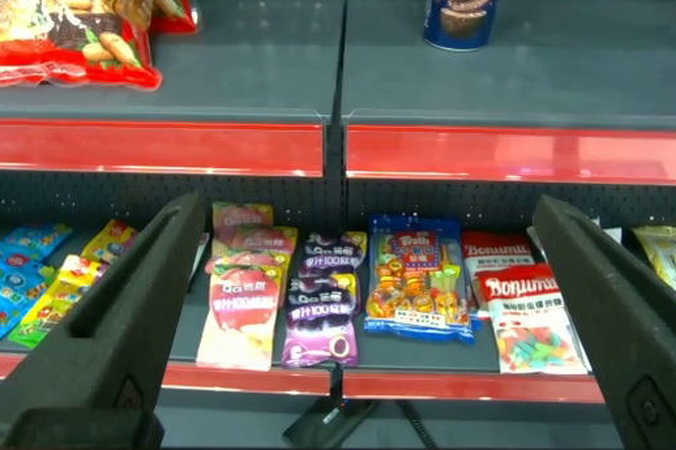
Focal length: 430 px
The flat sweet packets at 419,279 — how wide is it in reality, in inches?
About 5.9 in.

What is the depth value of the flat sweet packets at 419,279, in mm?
About 672 mm.

